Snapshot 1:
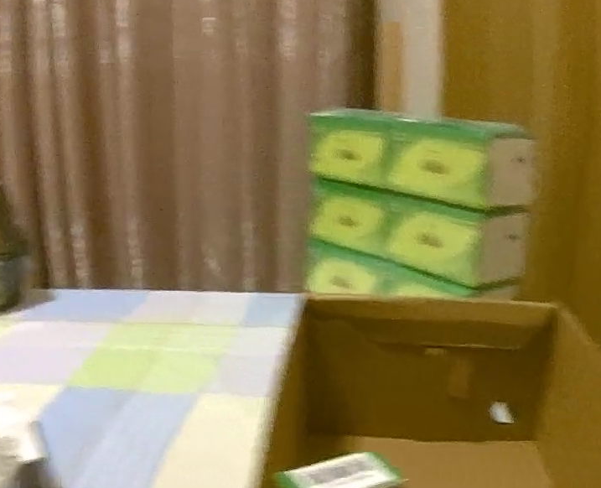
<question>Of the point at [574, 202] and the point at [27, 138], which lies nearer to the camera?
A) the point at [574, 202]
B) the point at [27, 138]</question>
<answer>A</answer>
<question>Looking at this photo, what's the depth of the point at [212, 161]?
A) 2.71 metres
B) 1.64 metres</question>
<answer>B</answer>
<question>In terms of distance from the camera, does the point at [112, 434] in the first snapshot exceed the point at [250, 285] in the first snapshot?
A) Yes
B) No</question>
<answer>B</answer>
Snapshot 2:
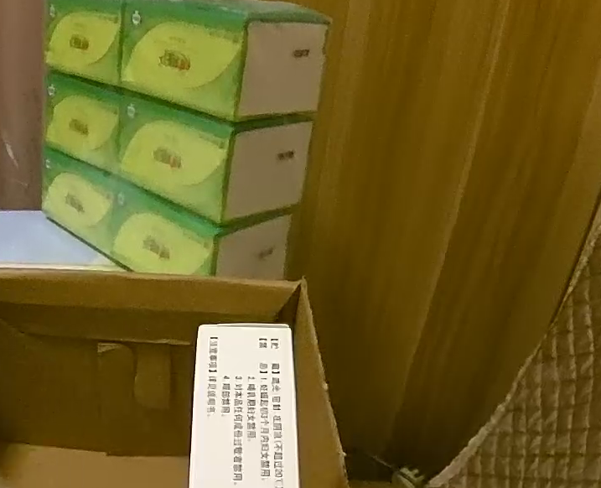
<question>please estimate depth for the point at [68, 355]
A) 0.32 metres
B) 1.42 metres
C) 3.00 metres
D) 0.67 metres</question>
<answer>A</answer>
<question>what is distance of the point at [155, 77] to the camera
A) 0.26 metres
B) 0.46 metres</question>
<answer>B</answer>
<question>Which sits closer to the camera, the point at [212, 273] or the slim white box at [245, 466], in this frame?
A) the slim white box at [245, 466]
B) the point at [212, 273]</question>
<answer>A</answer>
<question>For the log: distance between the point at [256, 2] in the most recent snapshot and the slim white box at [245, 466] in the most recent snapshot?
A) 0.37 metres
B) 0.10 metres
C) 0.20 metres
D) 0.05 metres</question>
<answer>A</answer>
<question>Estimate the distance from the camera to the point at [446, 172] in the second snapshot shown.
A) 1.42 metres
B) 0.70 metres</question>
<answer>B</answer>
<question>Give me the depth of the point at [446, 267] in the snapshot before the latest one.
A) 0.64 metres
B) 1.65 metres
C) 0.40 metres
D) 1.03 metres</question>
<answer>A</answer>
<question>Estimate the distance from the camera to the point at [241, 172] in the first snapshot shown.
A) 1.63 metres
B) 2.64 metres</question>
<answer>A</answer>
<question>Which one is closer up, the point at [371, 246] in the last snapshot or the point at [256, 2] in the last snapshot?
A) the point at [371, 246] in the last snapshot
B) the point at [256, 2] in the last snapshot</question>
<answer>B</answer>
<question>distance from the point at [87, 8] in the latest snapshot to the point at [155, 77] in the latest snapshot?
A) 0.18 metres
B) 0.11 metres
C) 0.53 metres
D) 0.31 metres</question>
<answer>B</answer>
